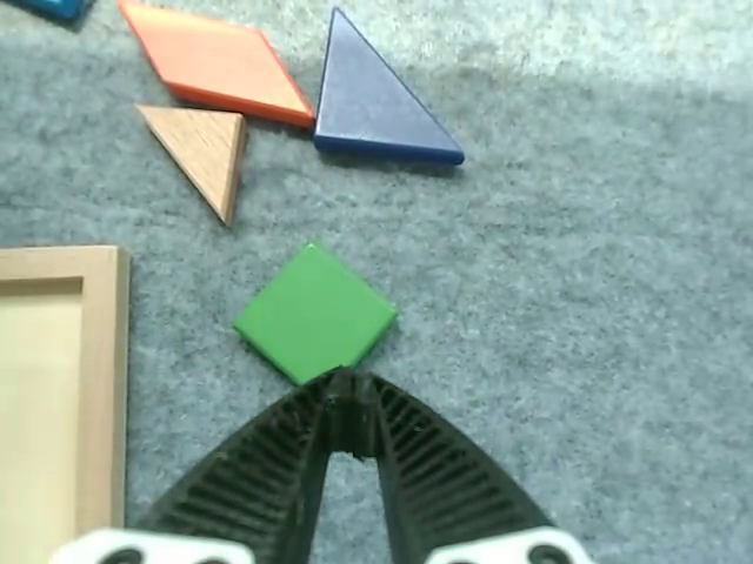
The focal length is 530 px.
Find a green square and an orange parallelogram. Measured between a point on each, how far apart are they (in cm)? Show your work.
Green square: at (315, 313), depth ≈ 15.7 cm
Orange parallelogram: at (218, 65), depth ≈ 17.0 cm
Gap in the image plane ≈ 8.5 cm
Depth gap = 17.0 − 15.7 = 1.3 cm
Straight-line distance = √(gap in the image plane² + depth gap²) = √(8.5² + 1.3²) = 8.6 cm
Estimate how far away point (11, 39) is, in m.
0.179
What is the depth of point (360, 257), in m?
0.170
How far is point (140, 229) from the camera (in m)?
0.170
